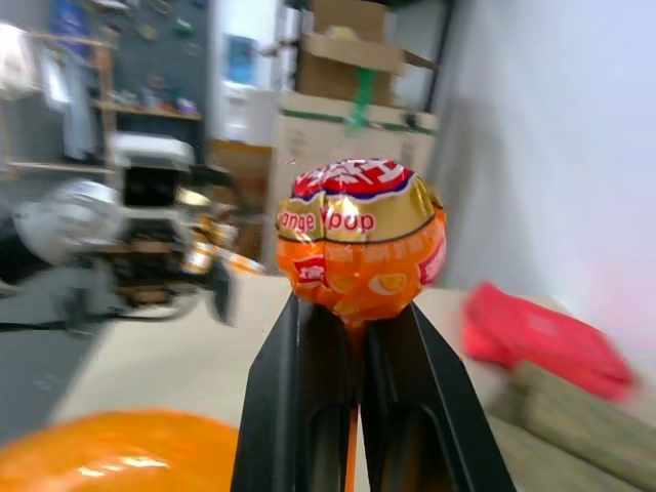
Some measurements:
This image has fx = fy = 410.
what is distance of the orange lollipop at 363,240 to the camera
=> 0.062 m
narrower than 0.06 m, the orange lollipop at 363,240?
=> yes
